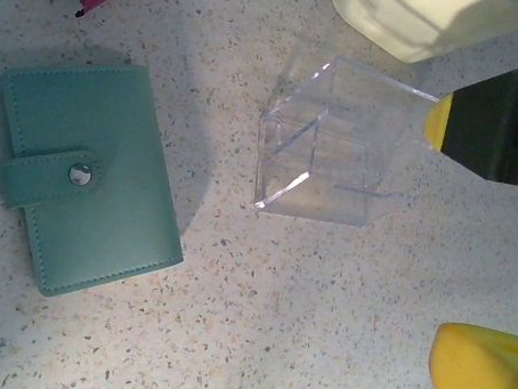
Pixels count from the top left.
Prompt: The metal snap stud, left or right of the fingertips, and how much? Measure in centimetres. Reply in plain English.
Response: About 5.9 cm to the left, I think.

